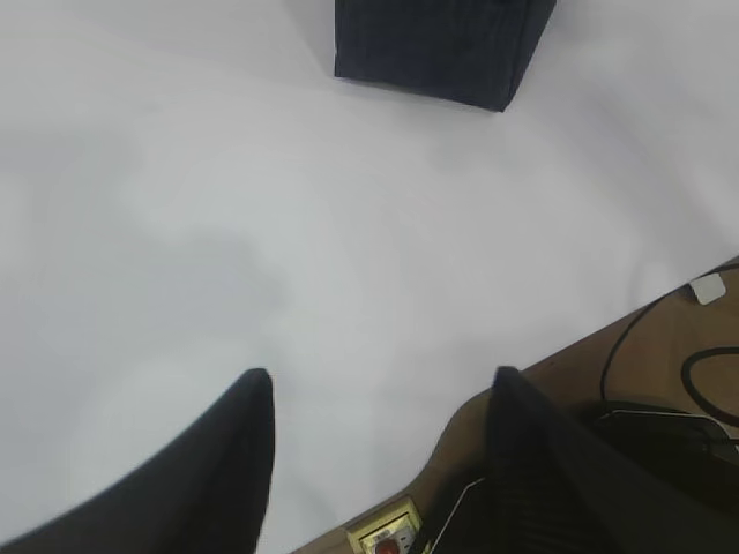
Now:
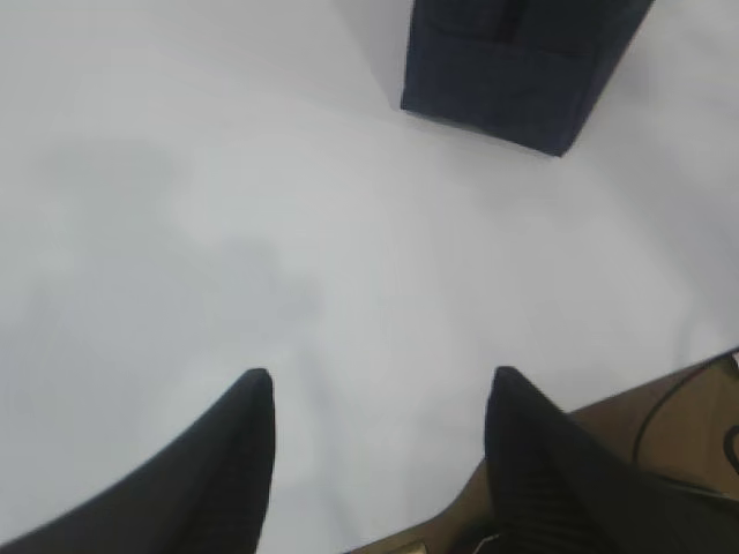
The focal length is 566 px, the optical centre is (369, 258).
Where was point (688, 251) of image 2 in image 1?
[636, 193]
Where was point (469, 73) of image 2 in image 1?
[401, 32]
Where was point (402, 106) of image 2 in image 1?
[336, 74]
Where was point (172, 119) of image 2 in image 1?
[94, 110]
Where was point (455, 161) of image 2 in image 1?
[398, 125]
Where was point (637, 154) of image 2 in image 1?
[579, 99]
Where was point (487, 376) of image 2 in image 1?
[451, 342]
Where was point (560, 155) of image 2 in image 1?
[502, 109]
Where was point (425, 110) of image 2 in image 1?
[361, 75]
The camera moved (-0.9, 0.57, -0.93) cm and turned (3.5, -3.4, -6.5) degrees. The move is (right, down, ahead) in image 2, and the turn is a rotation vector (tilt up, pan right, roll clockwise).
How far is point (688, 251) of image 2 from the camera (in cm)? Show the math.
In image 1: (636, 193)
Lens distortion: small
With the camera's turn undone = (636, 193) rotated by (-3.5, 3.4, 6.5) degrees = (681, 260)
Disparity in y = 260 - 251 = 9 px, too small to triangulate
Estimated depth ≈ 37.6 cm
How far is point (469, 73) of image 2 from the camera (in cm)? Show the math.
In image 1: (401, 32)
Lens distortion: small
With the camera's turn undone = (401, 32) rotated by (-3.5, 3.4, 6.5) degrees = (457, 77)
Disparity in x = 457 - 469 = -12 px
Pixels from centre = 457 - 369 = 88 px
Depth = (focal length * move right - pixels from centre * move ahead) / disparity = (566 * (-0.9) - 88 * (-0.93)) / (-12) = (-509.4 - (-81.84)) / (-12) = -427.56 / (-12) = 35.6 cm
